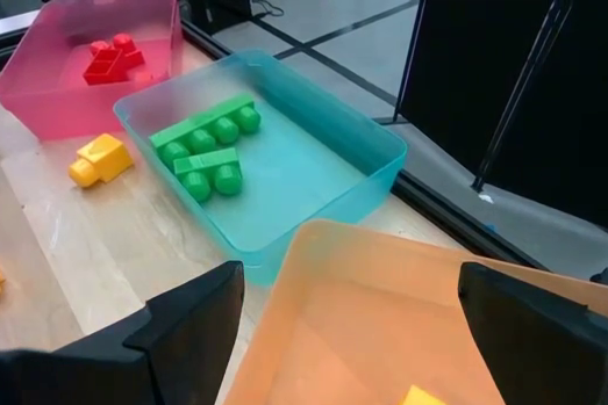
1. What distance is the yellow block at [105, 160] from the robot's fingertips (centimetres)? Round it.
38
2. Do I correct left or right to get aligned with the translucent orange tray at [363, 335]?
right
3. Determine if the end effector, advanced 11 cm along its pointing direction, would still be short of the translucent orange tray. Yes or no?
Yes
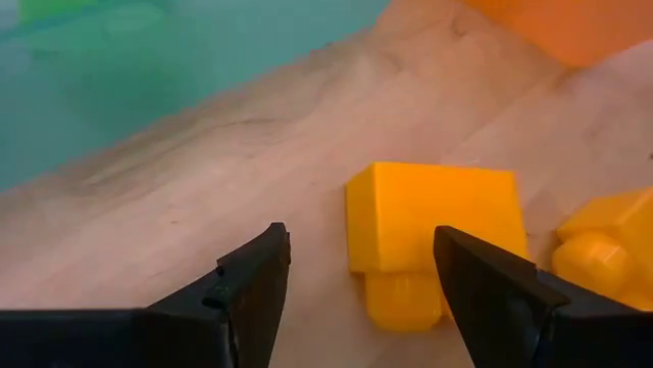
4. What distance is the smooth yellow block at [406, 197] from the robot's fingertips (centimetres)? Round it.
2
